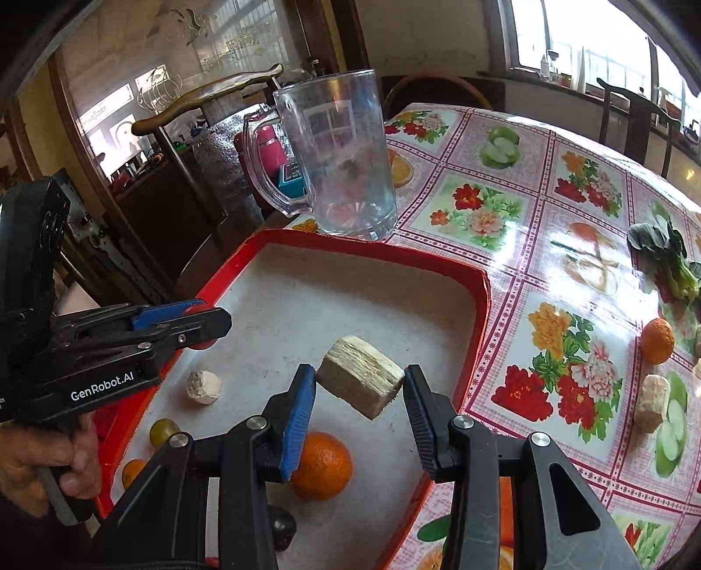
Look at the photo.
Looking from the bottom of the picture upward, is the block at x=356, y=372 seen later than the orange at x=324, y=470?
yes
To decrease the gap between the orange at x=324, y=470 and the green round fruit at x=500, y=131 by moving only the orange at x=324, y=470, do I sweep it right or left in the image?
right
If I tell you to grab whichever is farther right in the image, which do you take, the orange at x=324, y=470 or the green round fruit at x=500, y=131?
the green round fruit
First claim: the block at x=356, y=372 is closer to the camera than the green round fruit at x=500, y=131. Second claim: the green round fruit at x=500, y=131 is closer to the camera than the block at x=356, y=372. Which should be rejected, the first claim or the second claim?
the second claim
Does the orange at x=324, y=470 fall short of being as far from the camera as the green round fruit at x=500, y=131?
yes
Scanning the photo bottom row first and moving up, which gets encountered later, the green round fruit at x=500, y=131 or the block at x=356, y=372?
the green round fruit
